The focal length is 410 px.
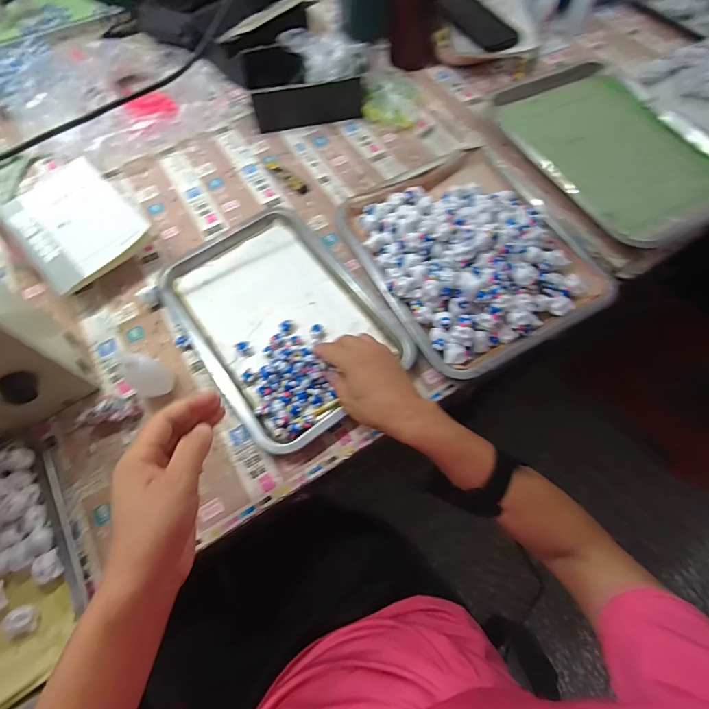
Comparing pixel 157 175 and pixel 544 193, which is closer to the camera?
pixel 544 193

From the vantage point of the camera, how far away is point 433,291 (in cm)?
49.0

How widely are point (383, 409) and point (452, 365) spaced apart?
0.414 ft

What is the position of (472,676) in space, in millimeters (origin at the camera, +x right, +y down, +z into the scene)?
(105, 288, 362)

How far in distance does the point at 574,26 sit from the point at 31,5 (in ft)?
3.344

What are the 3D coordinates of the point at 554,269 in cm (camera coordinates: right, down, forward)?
(25.1, -10.7, 50.8)

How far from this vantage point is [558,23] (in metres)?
0.718

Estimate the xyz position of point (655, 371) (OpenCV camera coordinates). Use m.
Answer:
(0.817, 0.047, 1.101)

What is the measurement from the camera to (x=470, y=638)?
1.336ft

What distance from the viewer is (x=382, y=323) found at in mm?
506

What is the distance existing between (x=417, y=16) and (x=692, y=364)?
37.86 inches

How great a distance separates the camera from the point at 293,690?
37.7 cm

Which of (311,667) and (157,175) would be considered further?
(157,175)

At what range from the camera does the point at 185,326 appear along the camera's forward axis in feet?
1.658

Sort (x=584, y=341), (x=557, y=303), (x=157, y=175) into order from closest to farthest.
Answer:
(x=557, y=303) < (x=157, y=175) < (x=584, y=341)

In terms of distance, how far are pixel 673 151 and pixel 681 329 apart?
1.778ft

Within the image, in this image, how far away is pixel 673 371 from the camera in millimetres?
1045

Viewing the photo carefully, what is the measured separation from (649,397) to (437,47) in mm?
1080

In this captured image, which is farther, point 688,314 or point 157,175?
point 688,314

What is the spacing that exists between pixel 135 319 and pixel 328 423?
0.961 ft

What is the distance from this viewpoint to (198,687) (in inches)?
17.78

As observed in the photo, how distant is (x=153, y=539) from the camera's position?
0.258 m

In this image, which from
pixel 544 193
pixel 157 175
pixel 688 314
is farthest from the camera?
pixel 688 314
